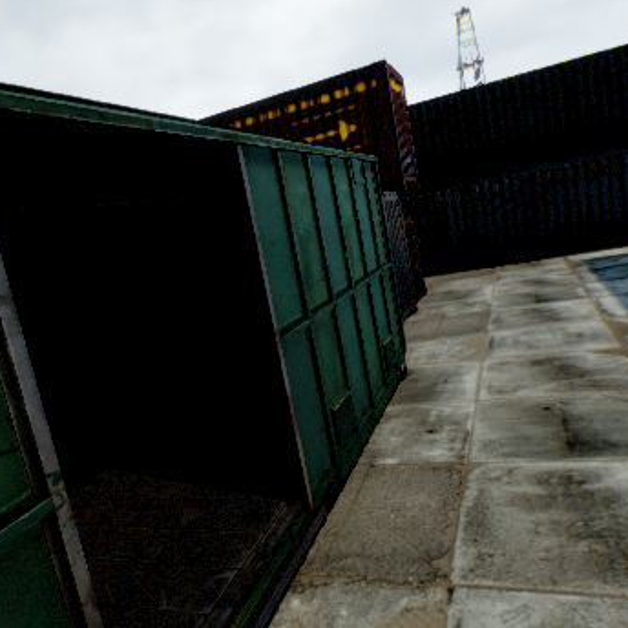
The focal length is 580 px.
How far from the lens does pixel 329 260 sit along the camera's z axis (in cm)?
648

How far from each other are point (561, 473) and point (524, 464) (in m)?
0.37

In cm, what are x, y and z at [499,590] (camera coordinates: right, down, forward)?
(125, 191, 414)

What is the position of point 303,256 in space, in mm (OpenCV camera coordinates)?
(-123, -548, 5698)

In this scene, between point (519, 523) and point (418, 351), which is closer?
point (519, 523)

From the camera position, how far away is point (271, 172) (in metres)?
5.16

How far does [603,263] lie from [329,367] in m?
13.6

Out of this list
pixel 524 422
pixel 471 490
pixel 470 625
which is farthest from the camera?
pixel 524 422

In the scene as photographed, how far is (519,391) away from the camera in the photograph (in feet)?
26.5

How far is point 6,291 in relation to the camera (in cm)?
216

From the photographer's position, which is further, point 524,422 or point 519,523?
point 524,422

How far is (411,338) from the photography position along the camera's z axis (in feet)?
40.3

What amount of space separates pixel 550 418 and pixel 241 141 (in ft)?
15.7

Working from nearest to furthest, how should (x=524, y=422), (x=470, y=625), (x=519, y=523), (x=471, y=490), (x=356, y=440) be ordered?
(x=470, y=625) < (x=519, y=523) < (x=471, y=490) < (x=356, y=440) < (x=524, y=422)

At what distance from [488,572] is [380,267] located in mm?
5025

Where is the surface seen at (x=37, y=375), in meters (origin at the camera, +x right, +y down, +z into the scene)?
(-3.13, 0.69, 6.23)

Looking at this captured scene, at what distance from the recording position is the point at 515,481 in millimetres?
5657

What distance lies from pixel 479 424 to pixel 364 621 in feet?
11.9

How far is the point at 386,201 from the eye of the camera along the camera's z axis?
13081mm

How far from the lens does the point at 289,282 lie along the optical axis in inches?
206

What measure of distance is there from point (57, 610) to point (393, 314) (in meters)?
7.53

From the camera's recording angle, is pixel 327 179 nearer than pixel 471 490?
No

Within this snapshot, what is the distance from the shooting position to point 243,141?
449 cm
